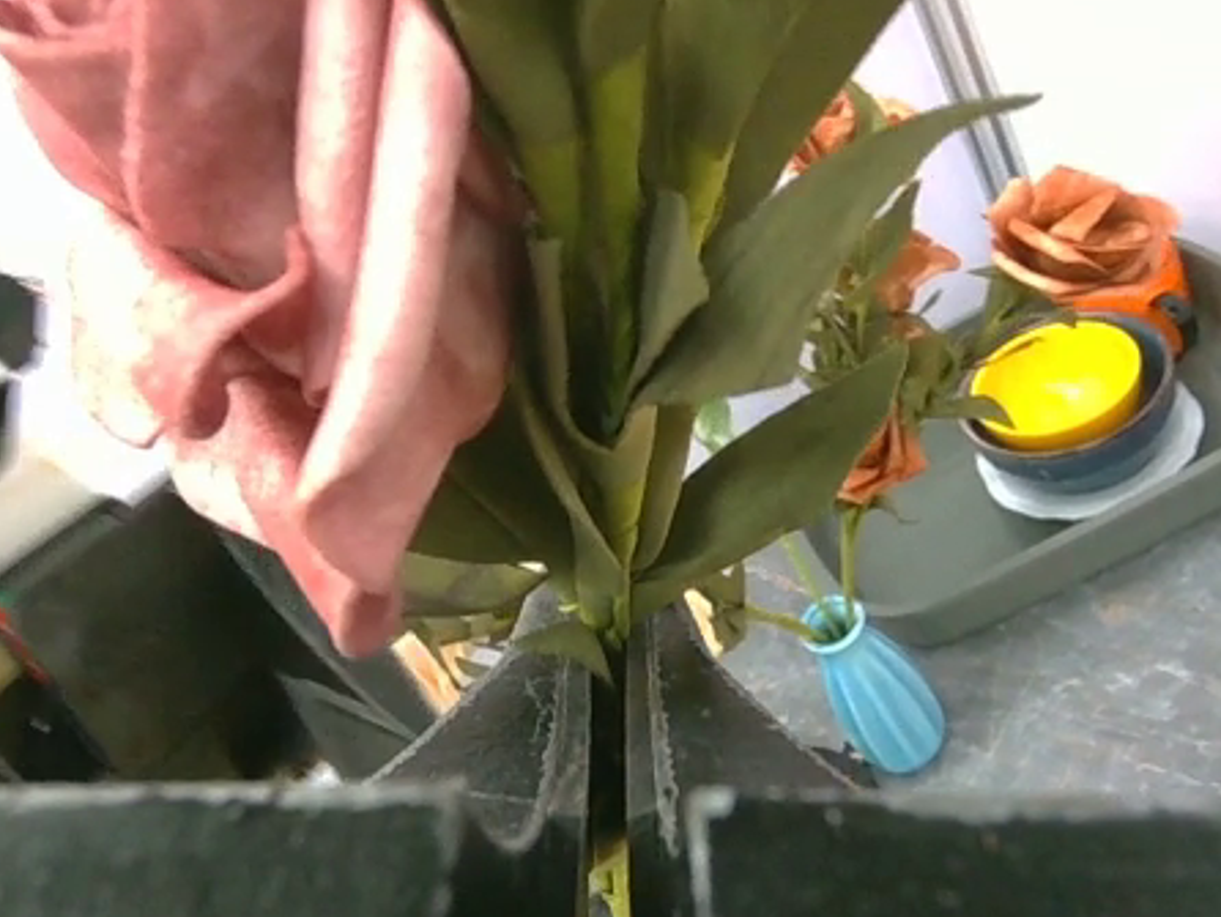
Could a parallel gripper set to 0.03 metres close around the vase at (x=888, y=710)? No.
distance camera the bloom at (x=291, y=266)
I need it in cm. 7.9 centimetres.
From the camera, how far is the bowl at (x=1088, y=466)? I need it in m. 0.684 metres.
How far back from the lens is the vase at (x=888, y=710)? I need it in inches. 24.1 inches.
